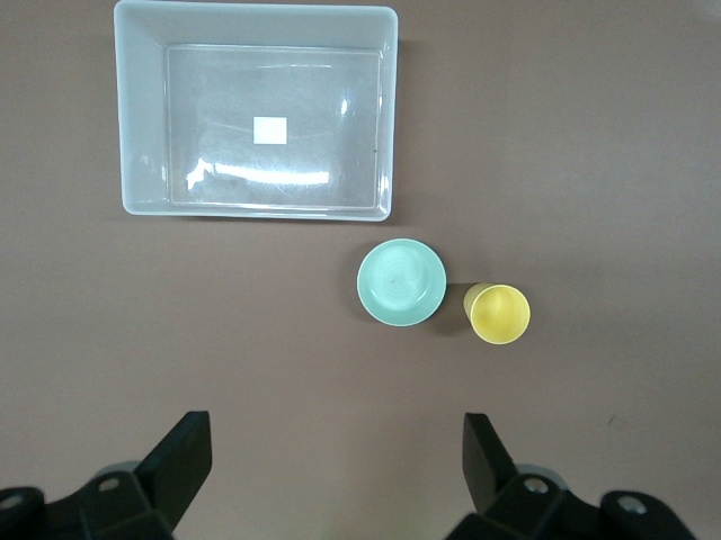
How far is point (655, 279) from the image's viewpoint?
0.631 m

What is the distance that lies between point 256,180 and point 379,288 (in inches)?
9.06

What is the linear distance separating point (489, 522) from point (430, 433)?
0.614 m

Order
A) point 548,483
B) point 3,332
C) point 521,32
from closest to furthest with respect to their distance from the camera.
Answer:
point 548,483
point 521,32
point 3,332

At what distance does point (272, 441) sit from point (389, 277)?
1.013 ft

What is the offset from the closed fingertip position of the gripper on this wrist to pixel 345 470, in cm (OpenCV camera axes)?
(-1.9, 24.0, 50.7)

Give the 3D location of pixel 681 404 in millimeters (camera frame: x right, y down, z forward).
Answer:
(482, 198, 658)

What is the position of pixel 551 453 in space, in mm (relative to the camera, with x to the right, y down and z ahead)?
(289, 276, 668)

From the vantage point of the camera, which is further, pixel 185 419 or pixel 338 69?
pixel 338 69

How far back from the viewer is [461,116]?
0.598m

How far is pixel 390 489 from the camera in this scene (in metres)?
0.676

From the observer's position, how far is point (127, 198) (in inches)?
20.57

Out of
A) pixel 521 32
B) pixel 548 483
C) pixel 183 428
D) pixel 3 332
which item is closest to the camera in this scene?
pixel 548 483

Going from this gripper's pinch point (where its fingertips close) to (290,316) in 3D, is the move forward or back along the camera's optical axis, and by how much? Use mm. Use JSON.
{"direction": "forward", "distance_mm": 472}

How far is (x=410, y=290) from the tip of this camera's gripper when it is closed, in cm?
47.5

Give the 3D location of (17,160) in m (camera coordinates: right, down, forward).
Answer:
(-0.483, -0.160, 0.603)

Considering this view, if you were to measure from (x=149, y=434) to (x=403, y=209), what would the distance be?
1.681ft

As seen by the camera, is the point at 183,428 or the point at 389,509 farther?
the point at 389,509

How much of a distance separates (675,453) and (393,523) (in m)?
0.450

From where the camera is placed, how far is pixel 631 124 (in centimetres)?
60.0

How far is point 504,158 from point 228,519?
27.09 inches

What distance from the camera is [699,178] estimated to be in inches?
24.06

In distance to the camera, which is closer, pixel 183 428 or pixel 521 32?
pixel 183 428

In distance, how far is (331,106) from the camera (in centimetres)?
59.4

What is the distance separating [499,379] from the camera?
2.137 ft

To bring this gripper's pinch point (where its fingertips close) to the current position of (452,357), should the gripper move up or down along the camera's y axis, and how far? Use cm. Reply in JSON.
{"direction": "down", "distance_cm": 6.0}

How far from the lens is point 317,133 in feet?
1.968
